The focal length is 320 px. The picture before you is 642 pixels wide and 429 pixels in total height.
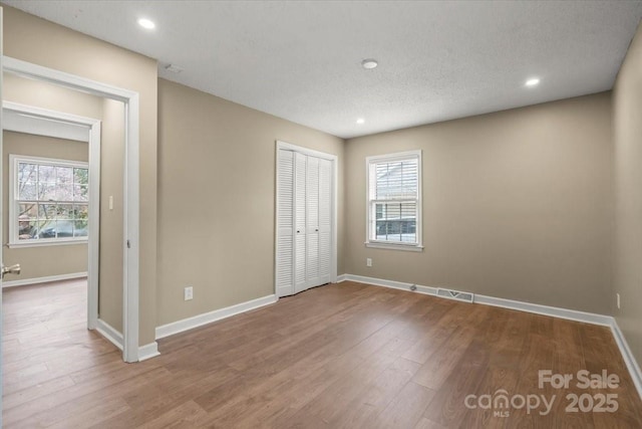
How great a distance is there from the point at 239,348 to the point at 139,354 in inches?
31.6

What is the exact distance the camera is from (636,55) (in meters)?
2.37

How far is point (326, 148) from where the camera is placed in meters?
5.25

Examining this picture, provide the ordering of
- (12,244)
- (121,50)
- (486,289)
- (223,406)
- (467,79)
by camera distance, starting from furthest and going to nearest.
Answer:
1. (12,244)
2. (486,289)
3. (467,79)
4. (121,50)
5. (223,406)

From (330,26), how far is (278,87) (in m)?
1.19

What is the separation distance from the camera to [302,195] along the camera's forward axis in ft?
15.9

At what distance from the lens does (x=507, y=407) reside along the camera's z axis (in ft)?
6.85

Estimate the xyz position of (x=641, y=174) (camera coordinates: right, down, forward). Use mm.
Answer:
(2222, -278, 2230)

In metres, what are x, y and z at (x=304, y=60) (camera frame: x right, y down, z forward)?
(-0.15, -1.35, 2.83)

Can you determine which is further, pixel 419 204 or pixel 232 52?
pixel 419 204

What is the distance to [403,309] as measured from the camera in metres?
3.95

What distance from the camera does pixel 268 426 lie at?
190 centimetres

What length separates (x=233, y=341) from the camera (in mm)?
3051

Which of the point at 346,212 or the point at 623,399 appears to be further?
the point at 346,212

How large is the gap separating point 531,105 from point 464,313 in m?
2.62

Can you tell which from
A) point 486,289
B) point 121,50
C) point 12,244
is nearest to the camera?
point 121,50

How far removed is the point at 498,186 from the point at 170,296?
406 centimetres

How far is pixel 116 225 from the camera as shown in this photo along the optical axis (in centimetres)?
299

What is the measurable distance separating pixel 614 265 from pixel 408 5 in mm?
3284

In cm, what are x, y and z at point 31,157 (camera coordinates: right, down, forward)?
(-477, -94, 531)

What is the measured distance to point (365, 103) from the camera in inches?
152

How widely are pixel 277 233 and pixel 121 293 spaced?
6.48ft

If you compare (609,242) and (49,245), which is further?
(49,245)
